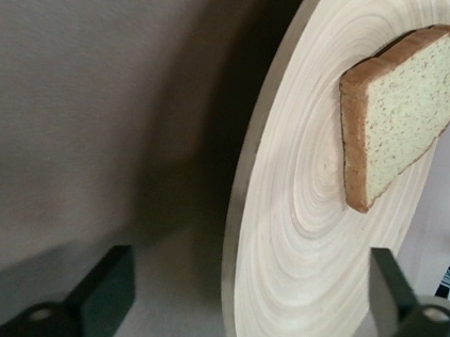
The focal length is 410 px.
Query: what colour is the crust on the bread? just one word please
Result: brown
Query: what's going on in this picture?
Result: a slice of bread sits on a round, pale board against a grey surface, with two dark gripper fingers at the bottom of the view.
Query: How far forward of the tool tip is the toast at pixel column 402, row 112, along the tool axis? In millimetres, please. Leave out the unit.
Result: 124
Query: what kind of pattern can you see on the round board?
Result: it has curved, ring-like lines that look like wood grain.
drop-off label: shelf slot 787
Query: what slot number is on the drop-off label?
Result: slot 787
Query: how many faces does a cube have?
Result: six faces
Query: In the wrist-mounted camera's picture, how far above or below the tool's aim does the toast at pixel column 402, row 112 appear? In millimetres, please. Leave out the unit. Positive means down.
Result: -54
